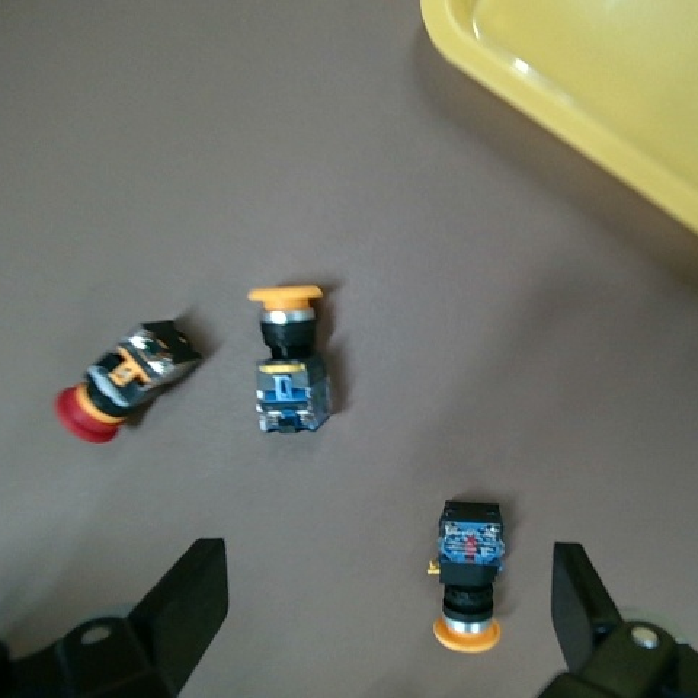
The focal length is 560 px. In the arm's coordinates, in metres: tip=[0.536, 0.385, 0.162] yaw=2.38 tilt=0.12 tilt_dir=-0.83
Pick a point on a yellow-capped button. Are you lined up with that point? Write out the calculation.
Yellow-capped button: pixel (466, 572)
Going straight down, the gripper lands at: (446, 423)
Gap right in the picture ≈ 0.012 m
Gap up in the picture ≈ -0.078 m
Picture right, in the arm's axes = (cos(yaw), sin(yaw)) = (cos(2.38), sin(2.38)) = (-0.724, 0.690)
Picture up, in the arm's axes = (-sin(yaw), cos(yaw)) = (-0.690, -0.724)
Move = gap right × picture right + gap up × picture up = 0.012 × (-0.724, 0.690) + (-0.078) × (-0.690, -0.724) = (0.045, 0.065) m
New position = tip + move = (0.536, 0.385) + (0.045, 0.065) = (0.581, 0.450) m
Length of the move = √(0.045² + 0.065²) = 0.079 m
Lined up (within 0.02 m)? 0.079 ≥ 0.02, so no
